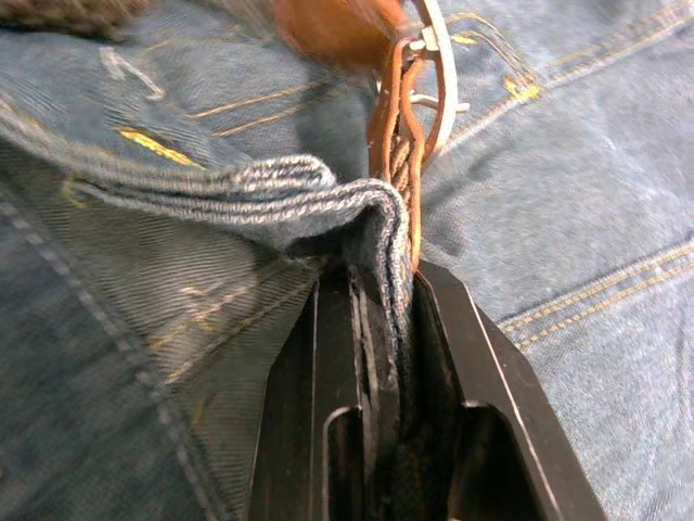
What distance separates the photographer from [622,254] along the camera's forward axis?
0.491 ft

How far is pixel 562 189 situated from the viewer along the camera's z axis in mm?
150

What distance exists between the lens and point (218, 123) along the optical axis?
117 millimetres

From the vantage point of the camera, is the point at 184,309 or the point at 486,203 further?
the point at 486,203

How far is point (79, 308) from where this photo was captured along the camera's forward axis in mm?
89

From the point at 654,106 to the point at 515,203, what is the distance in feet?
0.363

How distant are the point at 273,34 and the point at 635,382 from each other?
0.524 feet

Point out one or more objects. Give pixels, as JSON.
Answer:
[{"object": "silvery metal buckle", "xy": [434, 67]}]

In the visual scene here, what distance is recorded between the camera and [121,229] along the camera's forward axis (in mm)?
96

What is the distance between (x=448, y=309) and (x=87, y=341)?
74mm

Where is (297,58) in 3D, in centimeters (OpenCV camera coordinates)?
(-1.5, -6.3, 13.2)

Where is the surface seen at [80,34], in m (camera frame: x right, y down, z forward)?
(-0.071, -0.060, 0.112)

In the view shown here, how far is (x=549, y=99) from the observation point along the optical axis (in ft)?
0.546

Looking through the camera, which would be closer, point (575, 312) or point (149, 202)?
point (149, 202)

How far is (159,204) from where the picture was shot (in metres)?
0.072

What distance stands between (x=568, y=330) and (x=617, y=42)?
0.493 feet

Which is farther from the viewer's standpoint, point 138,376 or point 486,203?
point 486,203

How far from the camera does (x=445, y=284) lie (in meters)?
0.074
